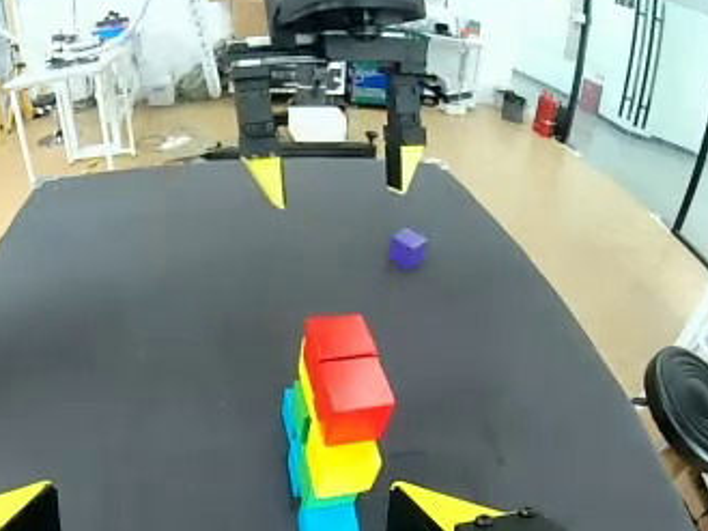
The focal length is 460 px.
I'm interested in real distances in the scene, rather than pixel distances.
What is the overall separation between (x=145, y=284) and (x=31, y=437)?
0.200 meters

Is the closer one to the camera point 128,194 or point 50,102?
point 128,194

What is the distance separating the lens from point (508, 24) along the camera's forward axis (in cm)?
452.8

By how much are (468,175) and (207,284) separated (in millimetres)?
2774

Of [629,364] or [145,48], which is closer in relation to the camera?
[629,364]

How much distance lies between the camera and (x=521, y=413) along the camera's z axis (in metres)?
0.356

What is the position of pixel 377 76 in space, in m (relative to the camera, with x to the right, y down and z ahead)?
(0.297, -1.764, 4.014)

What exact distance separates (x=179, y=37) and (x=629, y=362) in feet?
13.456

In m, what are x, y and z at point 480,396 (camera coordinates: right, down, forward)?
(0.112, 0.106, 0.367)

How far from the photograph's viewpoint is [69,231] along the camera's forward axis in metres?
0.490

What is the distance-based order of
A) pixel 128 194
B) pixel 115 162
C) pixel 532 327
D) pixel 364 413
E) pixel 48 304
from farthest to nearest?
pixel 115 162 → pixel 128 194 → pixel 532 327 → pixel 48 304 → pixel 364 413

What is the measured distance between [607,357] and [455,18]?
406.0 centimetres

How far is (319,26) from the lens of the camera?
0.812ft

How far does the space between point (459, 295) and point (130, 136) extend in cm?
284.1

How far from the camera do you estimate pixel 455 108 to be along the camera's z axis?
4.339m

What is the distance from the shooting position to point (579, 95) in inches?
161.97

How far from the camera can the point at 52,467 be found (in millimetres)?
242

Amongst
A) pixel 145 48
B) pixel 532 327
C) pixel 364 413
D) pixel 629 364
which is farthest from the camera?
pixel 145 48

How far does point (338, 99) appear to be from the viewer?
3952 millimetres

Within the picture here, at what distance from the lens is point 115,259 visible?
0.451m

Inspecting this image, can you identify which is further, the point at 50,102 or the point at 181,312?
the point at 50,102

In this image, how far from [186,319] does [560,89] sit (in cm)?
502.1

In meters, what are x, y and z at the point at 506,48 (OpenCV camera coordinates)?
(1.891, -2.519, 4.667)
